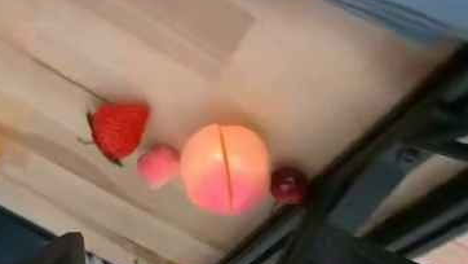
Query: If the strawberry at (119, 119) were pushed sideways until it fit snugly against the pink peach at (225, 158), which way would it travel in the photo, left or right?
Result: right
Query: If someone accidentally deleted half the image and the strawberry at (119, 119) survived, which half went, left or right?
Result: right
